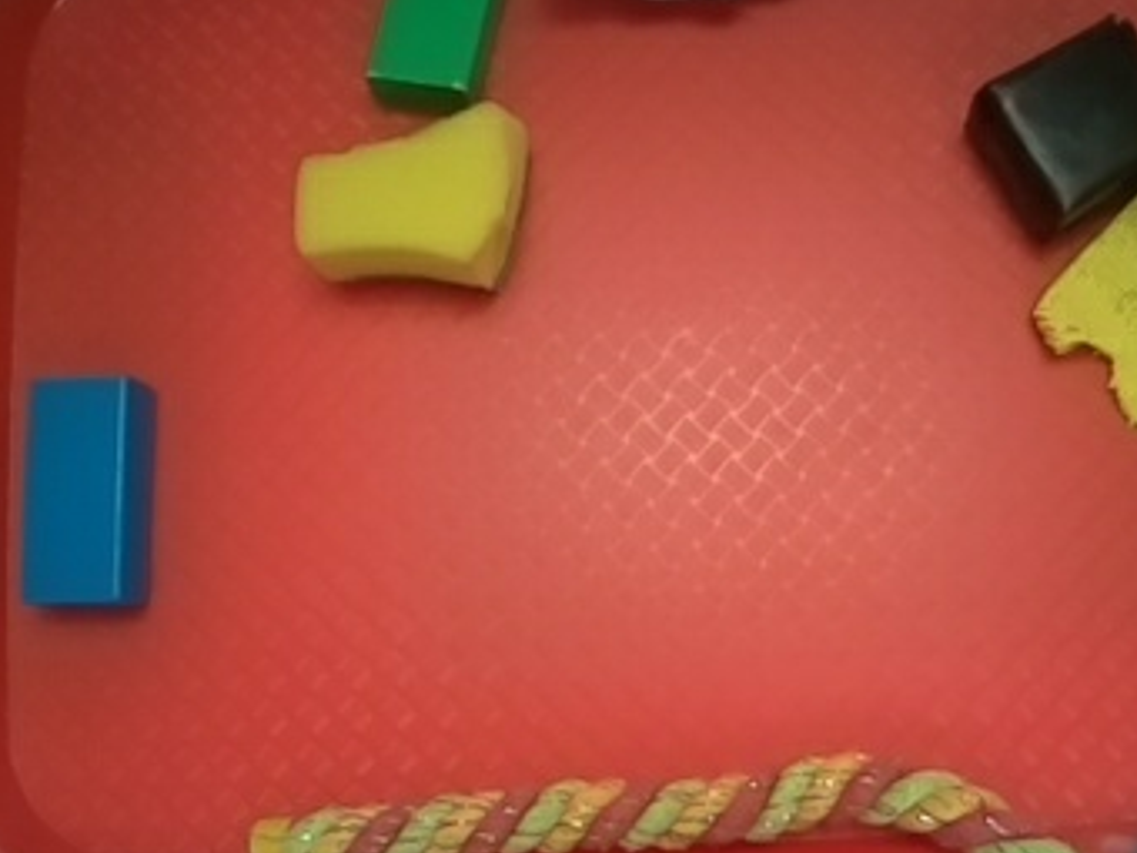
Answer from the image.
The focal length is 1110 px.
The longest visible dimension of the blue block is 6.4 cm.
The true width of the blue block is 3.5 cm.
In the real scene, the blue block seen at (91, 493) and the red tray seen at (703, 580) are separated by 16.7 cm, point to point.
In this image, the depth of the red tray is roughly 30.6 cm.
